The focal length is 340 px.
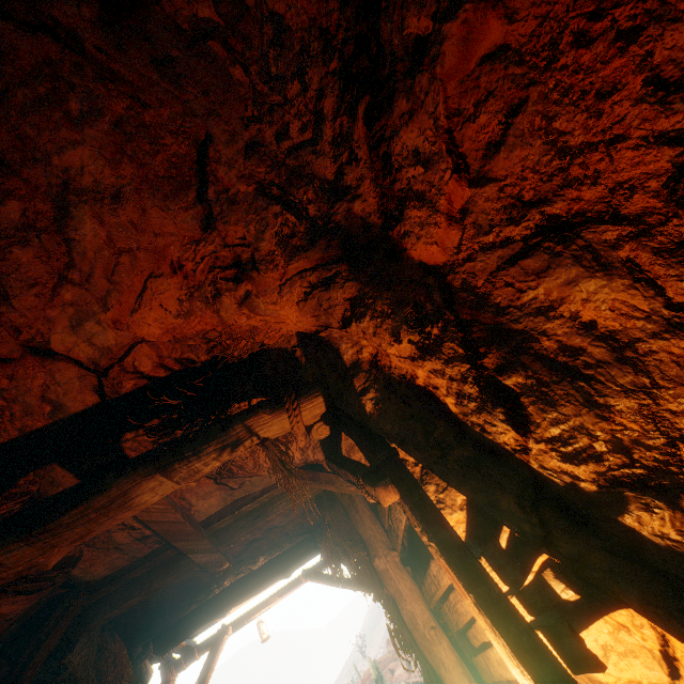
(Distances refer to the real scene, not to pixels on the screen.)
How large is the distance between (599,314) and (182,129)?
2.48 m

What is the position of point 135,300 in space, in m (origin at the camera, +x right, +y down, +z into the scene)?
(-1.51, -0.30, 2.50)

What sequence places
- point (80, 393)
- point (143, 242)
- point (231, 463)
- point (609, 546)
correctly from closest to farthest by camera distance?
point (609, 546)
point (143, 242)
point (80, 393)
point (231, 463)

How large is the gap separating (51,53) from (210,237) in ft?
3.76

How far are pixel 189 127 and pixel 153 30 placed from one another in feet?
1.50

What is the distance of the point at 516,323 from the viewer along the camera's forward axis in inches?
68.3

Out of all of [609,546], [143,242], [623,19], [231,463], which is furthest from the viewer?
[231,463]

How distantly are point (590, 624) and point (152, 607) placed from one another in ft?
19.3

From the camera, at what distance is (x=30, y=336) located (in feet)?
7.80

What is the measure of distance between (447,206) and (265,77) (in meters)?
1.43

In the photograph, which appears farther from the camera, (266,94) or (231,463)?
(231,463)

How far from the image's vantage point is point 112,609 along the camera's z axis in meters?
4.29

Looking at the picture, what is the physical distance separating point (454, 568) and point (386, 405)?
4.01 feet

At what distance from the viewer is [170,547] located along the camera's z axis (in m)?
4.46

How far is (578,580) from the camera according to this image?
238 centimetres

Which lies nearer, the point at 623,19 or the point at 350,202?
the point at 623,19

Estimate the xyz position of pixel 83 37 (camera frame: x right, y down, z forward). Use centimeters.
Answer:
(-132, -155, 174)

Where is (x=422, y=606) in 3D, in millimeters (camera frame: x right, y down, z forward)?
(1004, 3290, 4254)

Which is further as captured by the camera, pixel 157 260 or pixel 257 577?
pixel 257 577

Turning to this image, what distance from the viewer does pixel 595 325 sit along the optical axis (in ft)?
4.75

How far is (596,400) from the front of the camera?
154 cm

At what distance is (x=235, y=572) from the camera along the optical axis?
20.1 feet

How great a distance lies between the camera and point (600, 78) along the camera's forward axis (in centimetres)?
101
